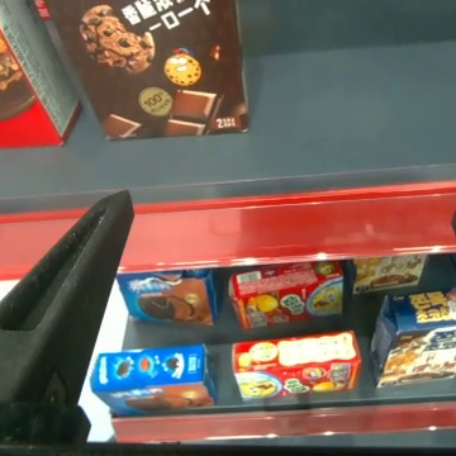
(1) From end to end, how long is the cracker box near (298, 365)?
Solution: 139 mm
